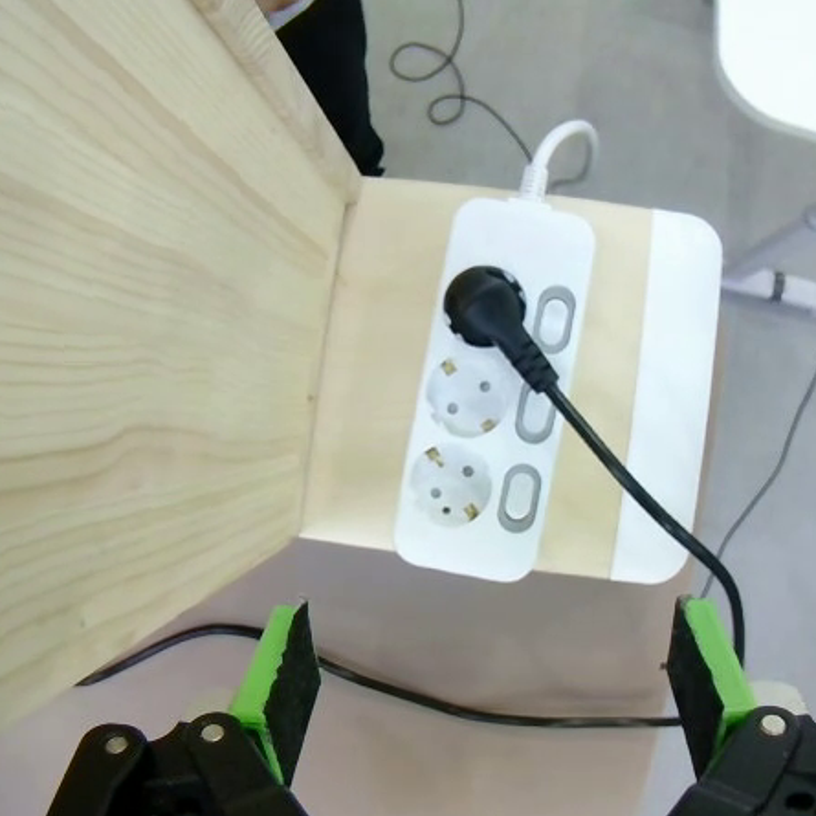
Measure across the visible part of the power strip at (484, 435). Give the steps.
Real size ~ 17.9 cm
Endpoints: (458, 573), (531, 201)
Size in the image = sqrt((531 - 458)**2 + (573 - 201)**2) = 379 px
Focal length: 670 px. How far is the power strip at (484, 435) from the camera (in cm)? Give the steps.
Distance from the camera = focal length * real size / size in the image = 670 * 17.9 / 379 = 31.6 cm
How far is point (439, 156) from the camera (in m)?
1.250
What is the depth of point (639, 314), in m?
0.340
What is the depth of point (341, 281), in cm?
34.9
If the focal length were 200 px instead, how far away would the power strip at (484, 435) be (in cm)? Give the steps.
Distance from the camera = focal length * real size / size in the image = 200 * 17.9 / 379 = 9.4 cm
